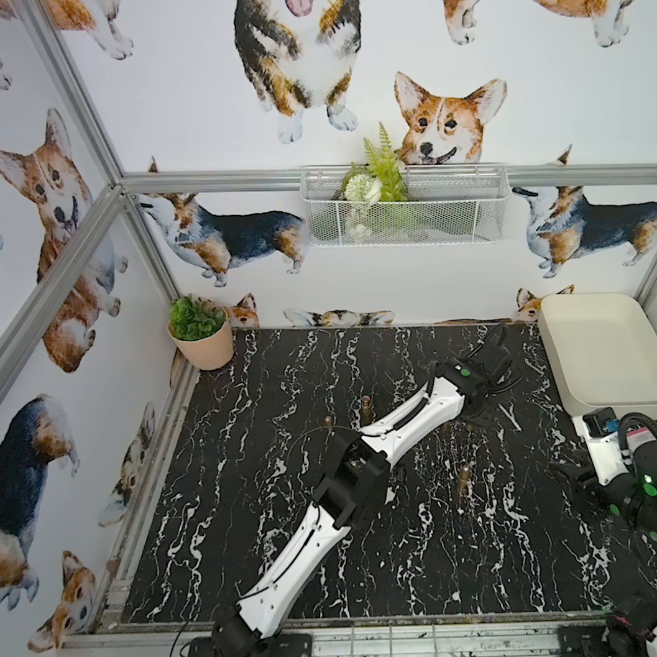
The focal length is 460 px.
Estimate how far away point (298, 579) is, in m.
0.651
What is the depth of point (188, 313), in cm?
104.6
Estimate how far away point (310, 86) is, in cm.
83.3
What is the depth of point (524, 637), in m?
0.778
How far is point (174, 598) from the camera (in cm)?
81.9
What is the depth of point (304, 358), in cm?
117.7
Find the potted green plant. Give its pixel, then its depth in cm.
(201, 329), 105.8 cm
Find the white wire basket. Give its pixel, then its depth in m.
(385, 204), 0.856 m
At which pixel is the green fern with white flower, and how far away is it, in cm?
(383, 179), 83.3 cm
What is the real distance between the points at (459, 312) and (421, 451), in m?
0.432
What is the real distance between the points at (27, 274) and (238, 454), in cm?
49.3
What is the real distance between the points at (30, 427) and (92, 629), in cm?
38.5
